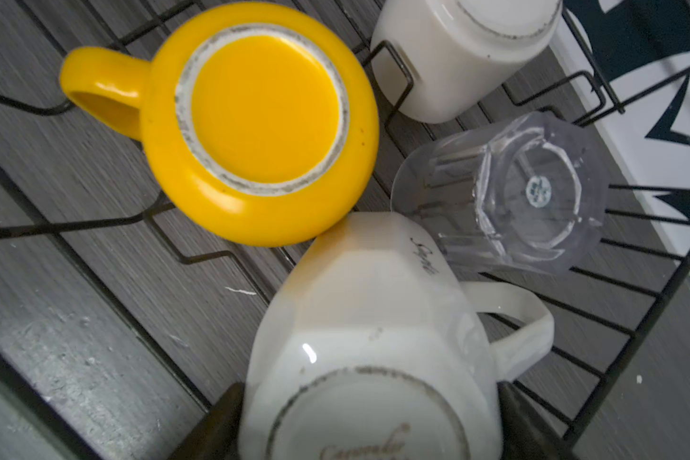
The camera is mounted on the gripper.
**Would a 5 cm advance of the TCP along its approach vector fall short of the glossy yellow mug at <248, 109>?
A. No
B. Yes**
A

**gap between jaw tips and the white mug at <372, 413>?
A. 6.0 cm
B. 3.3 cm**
B

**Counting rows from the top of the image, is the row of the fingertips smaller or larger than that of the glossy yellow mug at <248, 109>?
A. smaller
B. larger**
B

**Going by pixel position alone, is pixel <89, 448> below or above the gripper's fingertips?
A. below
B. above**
A

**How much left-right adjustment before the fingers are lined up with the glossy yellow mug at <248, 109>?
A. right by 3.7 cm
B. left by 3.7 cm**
B

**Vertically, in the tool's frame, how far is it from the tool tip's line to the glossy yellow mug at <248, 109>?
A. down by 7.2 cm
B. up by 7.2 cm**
B

